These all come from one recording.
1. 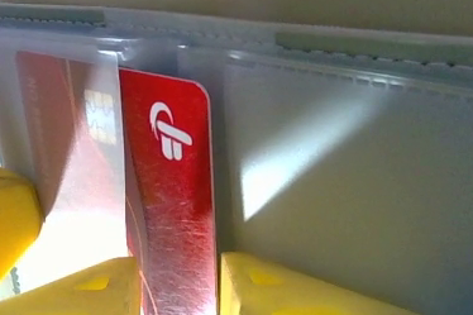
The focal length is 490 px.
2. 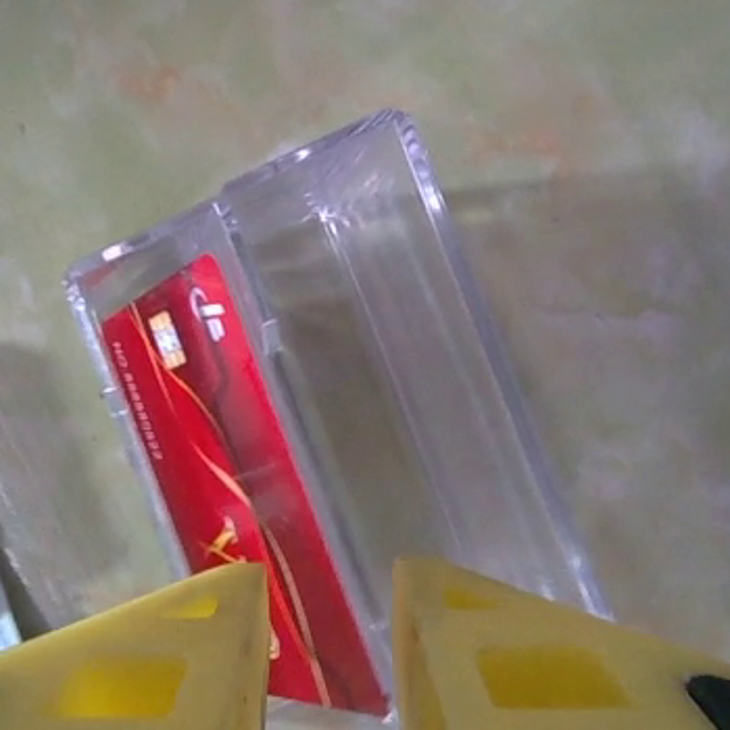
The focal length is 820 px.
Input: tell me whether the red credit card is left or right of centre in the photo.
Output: Left.
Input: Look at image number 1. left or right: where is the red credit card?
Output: Left.
